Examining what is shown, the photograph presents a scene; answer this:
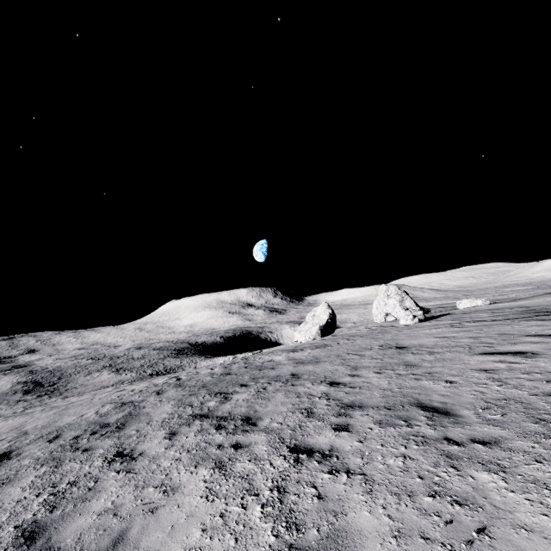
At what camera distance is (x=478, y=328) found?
14.4 metres

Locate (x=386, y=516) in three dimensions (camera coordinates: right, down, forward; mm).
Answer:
(1250, 2699, 3090)

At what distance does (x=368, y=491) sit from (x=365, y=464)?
22.5 inches

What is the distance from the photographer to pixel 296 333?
42.8 meters

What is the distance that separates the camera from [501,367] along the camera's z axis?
24.3ft

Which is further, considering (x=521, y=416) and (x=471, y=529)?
(x=521, y=416)

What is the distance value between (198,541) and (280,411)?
382 cm

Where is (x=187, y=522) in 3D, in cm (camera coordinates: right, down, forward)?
(-115, 322, 360)

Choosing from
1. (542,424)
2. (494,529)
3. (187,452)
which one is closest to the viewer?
(494,529)

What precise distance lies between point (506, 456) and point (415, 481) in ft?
4.44

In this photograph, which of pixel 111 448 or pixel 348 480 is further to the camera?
pixel 111 448

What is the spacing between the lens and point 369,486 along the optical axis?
11.8 feet

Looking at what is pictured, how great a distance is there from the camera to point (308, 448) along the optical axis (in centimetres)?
481

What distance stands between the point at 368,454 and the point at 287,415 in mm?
2601

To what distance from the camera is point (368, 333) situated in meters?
21.5

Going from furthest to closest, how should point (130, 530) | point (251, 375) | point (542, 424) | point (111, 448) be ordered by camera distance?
point (251, 375), point (111, 448), point (542, 424), point (130, 530)

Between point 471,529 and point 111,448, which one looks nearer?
point 471,529

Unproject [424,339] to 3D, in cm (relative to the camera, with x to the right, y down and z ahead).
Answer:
(754, 324, 1390)

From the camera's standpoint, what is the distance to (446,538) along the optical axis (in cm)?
272

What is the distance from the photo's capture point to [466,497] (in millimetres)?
3188

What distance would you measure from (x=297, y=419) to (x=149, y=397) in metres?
8.05

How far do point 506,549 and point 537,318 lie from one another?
16.2m

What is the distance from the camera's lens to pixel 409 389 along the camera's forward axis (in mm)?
6973
